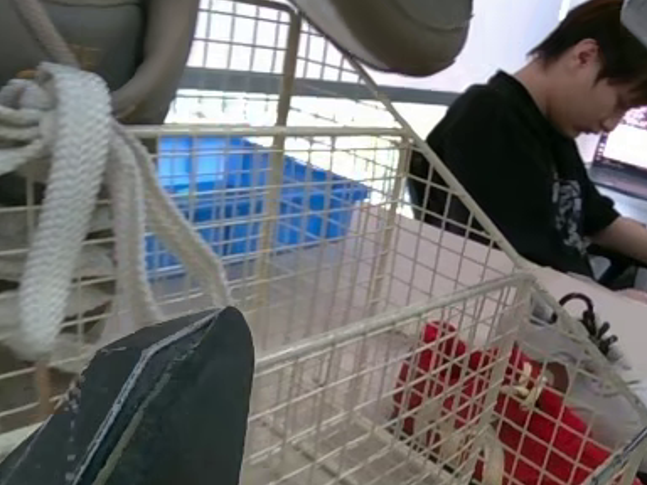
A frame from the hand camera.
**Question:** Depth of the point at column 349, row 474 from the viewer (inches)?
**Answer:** Approximately 13.9 in.

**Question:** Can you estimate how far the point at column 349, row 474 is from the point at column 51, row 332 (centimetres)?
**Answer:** Approximately 21.9 cm.

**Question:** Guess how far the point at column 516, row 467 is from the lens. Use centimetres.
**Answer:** Approximately 33.5 cm.

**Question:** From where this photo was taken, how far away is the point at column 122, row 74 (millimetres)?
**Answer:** Approximately 204 mm.

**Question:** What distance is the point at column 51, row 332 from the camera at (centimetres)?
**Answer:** Approximately 17.5 cm.

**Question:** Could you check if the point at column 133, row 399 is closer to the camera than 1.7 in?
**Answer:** No.

